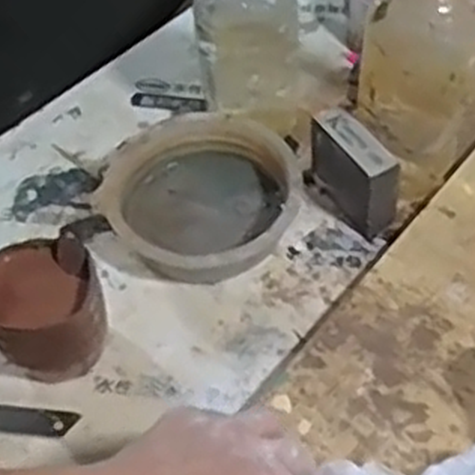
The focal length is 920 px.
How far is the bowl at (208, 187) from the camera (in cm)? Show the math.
Edges: (90, 200), (301, 200)
Actual span: about 14.3 cm
Span in the image = 301 - 90 = 211 px
Distance from the camera = focal length * actual span / span in the image = 920 * 14.3 / 211 = 62.4 cm
